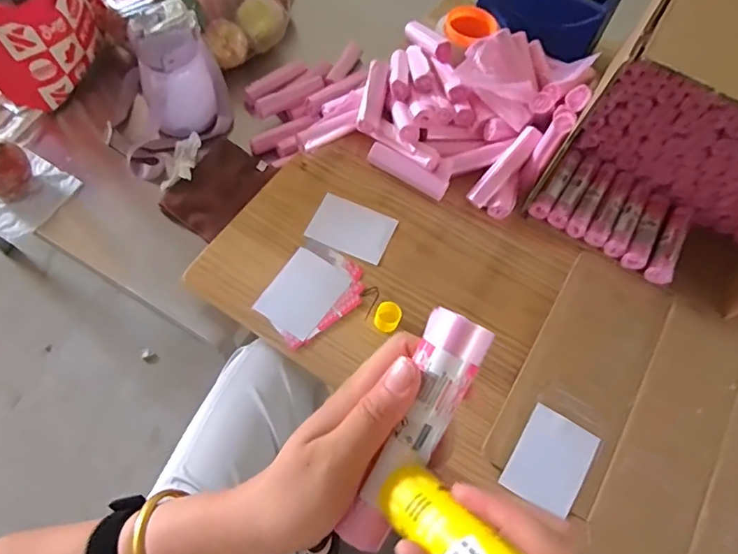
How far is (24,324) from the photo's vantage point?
1.175 metres

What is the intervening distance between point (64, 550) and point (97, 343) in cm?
98.4

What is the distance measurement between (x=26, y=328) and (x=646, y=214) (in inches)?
49.78

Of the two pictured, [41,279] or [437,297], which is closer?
[437,297]

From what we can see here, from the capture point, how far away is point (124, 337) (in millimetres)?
1148

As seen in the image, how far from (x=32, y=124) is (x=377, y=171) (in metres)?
0.583

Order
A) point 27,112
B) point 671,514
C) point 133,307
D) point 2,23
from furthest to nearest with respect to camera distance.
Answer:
point 133,307 → point 27,112 → point 2,23 → point 671,514

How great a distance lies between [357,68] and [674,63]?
520 millimetres

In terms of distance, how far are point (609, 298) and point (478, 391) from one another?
0.725 feet

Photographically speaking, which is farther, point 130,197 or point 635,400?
point 130,197

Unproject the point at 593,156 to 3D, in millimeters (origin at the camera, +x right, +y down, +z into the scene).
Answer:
(318, -170, 807)

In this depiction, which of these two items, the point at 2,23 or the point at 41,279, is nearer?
the point at 2,23

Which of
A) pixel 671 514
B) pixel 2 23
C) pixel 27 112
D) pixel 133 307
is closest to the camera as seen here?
pixel 671 514

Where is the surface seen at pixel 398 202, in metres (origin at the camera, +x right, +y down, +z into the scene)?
(0.040, -0.104, 0.769)

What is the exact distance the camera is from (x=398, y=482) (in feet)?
0.771

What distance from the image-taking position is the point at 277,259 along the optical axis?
2.290 feet

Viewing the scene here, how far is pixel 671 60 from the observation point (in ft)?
1.785

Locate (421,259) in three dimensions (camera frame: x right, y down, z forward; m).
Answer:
(0.068, -0.021, 0.724)

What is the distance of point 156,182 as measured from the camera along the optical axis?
797mm

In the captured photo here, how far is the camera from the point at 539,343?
679 mm

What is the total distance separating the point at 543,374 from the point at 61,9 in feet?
2.713

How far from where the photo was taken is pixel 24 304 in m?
1.197

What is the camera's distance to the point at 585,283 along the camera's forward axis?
2.385ft
